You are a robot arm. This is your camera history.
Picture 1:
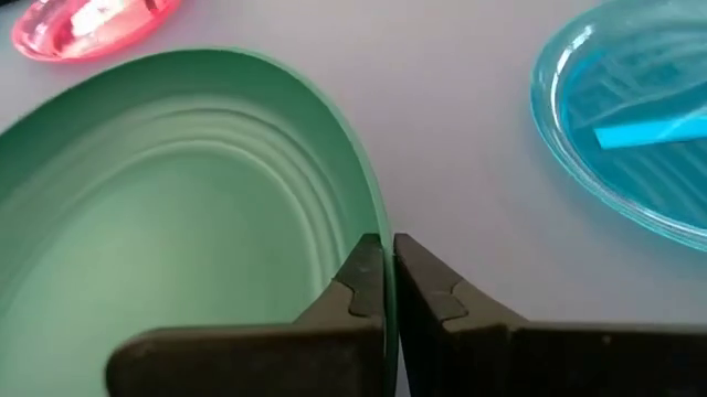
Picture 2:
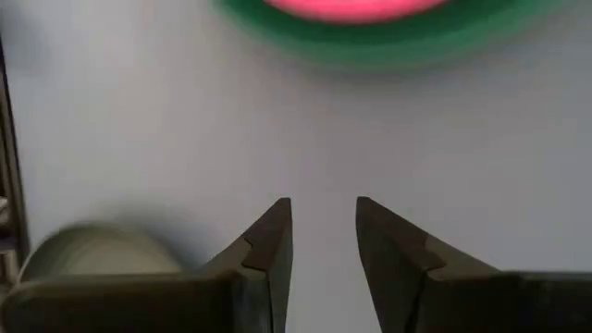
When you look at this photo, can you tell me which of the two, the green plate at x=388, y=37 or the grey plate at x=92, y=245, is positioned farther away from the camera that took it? The grey plate is farther.
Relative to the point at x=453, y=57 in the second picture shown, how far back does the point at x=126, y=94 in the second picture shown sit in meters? Looks like 0.071 m.
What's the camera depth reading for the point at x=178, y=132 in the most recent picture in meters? I'd estimate 0.215 m.
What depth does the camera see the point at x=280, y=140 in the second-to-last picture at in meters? Approximately 0.152 m.
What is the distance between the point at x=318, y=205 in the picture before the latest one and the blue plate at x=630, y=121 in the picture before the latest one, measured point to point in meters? Around 0.151 m, point to point.
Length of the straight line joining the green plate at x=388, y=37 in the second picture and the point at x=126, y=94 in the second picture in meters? The distance is about 0.196 m.
